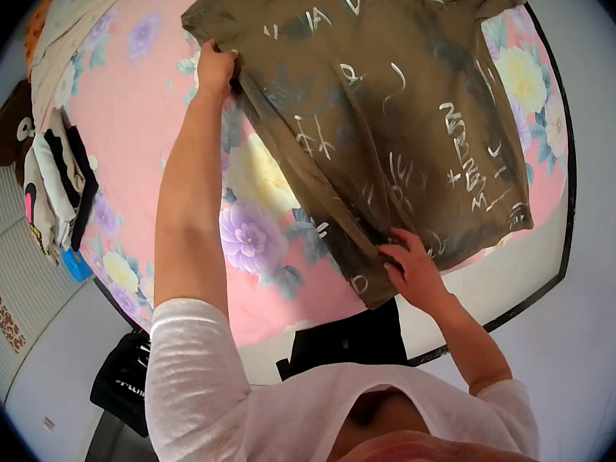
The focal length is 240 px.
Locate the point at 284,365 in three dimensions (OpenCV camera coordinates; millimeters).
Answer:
(-60, 327, 506)

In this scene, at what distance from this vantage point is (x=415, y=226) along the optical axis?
410 millimetres

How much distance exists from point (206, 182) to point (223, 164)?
0.577ft

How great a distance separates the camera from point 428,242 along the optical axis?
1.404 feet

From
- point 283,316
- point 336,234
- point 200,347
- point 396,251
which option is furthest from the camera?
point 283,316

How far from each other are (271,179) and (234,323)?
405mm

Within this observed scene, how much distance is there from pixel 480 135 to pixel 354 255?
13.61 inches

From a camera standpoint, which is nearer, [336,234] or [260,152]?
[260,152]

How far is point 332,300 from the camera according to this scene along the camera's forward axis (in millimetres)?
511

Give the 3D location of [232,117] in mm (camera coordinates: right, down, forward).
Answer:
(-135, -200, 367)

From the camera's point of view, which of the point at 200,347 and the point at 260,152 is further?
the point at 260,152

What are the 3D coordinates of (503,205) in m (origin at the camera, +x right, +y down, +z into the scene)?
(0.414, -0.056, 0.373)

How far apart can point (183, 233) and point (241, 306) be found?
38.3 cm

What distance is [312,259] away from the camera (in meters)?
0.47

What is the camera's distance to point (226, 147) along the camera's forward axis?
39.5 centimetres

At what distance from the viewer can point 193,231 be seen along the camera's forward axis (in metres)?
0.22

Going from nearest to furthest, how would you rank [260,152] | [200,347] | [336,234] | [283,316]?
[200,347] → [260,152] → [336,234] → [283,316]

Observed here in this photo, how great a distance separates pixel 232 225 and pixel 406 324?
61.44 inches

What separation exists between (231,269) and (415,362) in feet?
4.77

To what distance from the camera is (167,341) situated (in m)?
0.15

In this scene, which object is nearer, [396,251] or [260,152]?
[396,251]

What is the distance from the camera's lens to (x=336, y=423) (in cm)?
16.0

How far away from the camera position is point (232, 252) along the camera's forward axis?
0.48m
